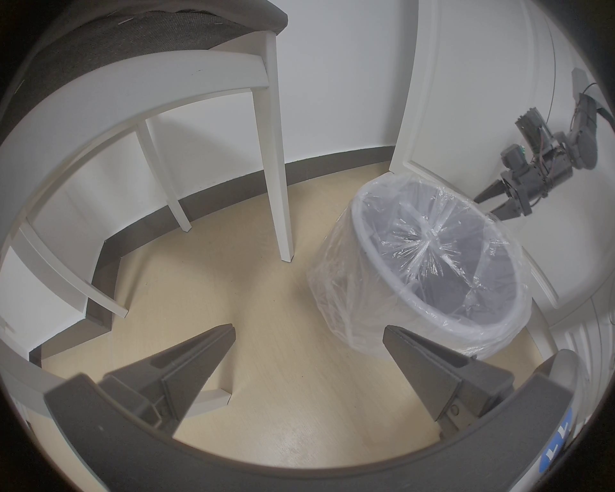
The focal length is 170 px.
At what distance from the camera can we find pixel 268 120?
0.569ft

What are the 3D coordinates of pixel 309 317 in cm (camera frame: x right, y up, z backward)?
(0.5, -14.4, -32.3)

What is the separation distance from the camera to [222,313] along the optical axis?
1.064 feet

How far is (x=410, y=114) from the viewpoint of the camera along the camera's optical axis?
37.9cm

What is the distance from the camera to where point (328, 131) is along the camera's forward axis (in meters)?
0.56

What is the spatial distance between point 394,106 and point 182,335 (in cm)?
115.3

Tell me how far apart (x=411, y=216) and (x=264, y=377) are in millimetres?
373

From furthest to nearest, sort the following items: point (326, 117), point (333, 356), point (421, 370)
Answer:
point (326, 117) → point (333, 356) → point (421, 370)

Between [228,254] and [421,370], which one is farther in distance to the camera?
[228,254]

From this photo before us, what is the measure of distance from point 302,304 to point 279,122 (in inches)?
12.89

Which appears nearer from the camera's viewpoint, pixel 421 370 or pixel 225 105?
pixel 421 370

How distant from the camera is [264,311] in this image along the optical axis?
13.03 inches

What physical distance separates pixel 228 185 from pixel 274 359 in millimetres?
522

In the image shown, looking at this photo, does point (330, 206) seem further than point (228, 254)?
Yes

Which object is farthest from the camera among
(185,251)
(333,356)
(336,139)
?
(336,139)

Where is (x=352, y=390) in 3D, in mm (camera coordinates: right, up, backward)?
(80, -258, -233)

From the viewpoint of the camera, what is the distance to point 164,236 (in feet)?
1.52

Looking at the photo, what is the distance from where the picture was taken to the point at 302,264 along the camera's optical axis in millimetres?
400

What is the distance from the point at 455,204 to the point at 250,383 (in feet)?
1.49

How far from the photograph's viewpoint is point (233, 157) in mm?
460

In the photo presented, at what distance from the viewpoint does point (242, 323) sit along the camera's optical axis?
0.31m

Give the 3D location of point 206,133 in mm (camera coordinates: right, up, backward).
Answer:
(-287, 320, -365)

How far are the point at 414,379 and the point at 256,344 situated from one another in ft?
0.99
